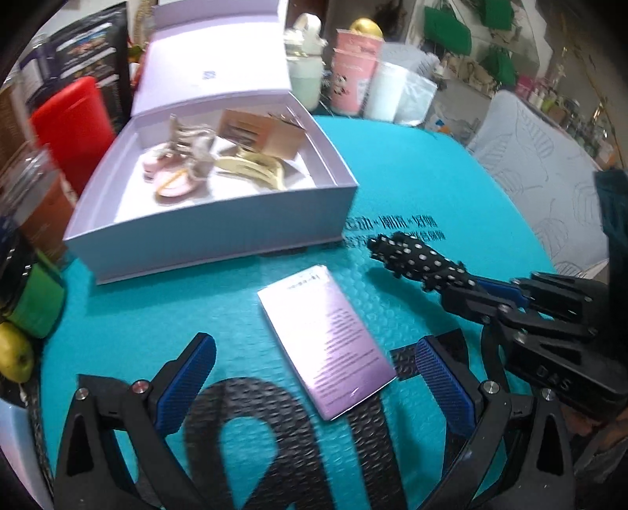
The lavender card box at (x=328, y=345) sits 13.4cm from the camera.
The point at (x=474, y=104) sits 139.4cm from the camera.
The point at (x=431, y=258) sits 14.9cm from the camera.
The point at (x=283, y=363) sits 14.0cm from the camera.
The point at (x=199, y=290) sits 15.9cm from the camera.
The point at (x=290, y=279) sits 15.6cm from the camera.
